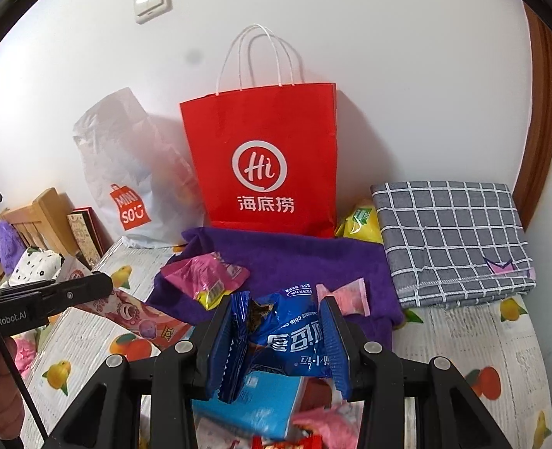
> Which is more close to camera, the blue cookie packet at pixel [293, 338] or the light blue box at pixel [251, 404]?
blue cookie packet
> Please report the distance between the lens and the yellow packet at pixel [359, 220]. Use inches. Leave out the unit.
15.5
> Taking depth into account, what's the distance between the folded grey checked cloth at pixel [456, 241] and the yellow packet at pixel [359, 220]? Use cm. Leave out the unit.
18.3
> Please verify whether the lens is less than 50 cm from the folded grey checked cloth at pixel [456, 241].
Yep
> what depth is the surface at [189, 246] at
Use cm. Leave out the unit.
40.6
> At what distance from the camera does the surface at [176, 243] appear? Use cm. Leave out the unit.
45.7
